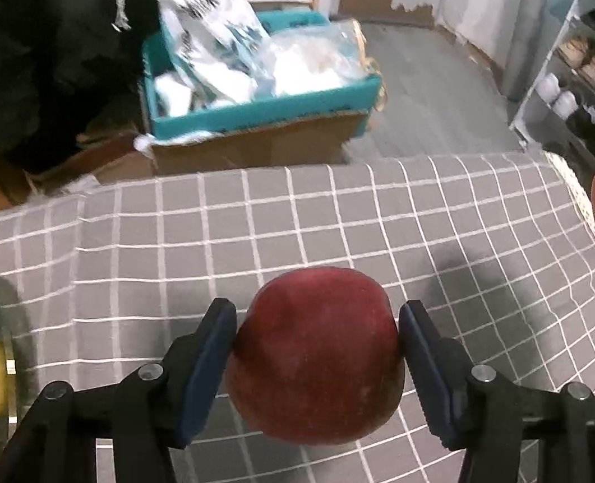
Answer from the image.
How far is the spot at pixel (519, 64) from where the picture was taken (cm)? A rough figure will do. Depth: 107 cm.
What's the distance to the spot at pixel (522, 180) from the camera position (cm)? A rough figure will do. 36 cm or so.
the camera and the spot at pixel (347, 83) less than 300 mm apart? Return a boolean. False
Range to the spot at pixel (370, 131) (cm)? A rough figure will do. 96 cm from the camera.
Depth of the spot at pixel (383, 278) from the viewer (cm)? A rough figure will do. About 30 cm from the camera.
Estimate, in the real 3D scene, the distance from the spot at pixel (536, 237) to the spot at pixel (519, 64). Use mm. Roughly 1217 mm.
